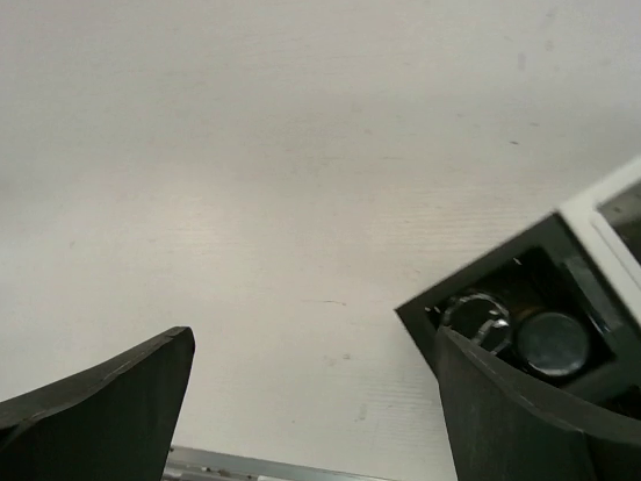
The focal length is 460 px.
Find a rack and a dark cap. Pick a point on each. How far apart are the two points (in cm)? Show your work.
Rack: pixel (574, 244), depth ~ 25.0 cm
Dark cap: pixel (553, 344), depth ~ 25.0 cm
Difference in the image plane ~ 5.7 cm
Depth difference = 25.0 - 25.0 = 0.0 cm
Total distance = sqrt(difference in the image plane**2 + depth difference**2) = sqrt(5.7**2 + 0.0**2) = 5.7 cm
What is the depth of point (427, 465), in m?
0.40
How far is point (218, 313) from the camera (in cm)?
45.1
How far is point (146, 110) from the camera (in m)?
0.47
